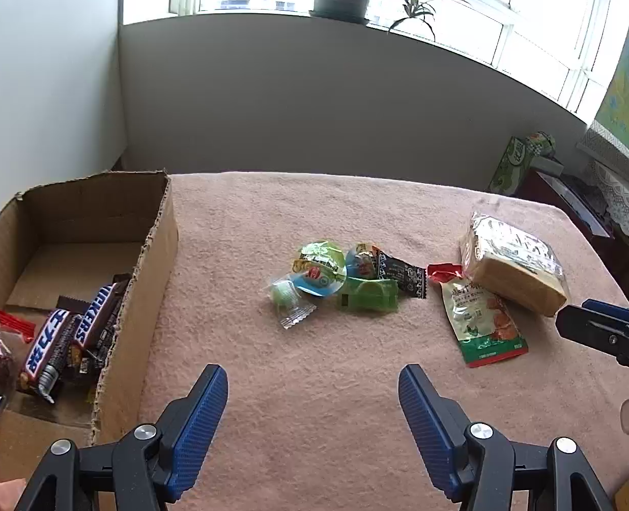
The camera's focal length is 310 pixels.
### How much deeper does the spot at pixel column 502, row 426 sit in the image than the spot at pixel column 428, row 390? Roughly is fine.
Just about 7 centimetres.

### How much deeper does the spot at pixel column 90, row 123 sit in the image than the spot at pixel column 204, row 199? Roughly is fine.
Just about 15 centimetres.

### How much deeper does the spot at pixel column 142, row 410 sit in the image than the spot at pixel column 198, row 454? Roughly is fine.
Just about 7 centimetres.

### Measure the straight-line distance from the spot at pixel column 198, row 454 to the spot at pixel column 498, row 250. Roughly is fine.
About 26 centimetres, straight-line.

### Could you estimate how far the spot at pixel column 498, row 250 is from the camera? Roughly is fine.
Depth: 23 centimetres.

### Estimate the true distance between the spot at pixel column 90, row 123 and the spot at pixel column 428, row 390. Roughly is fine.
That's roughly 65 centimetres.

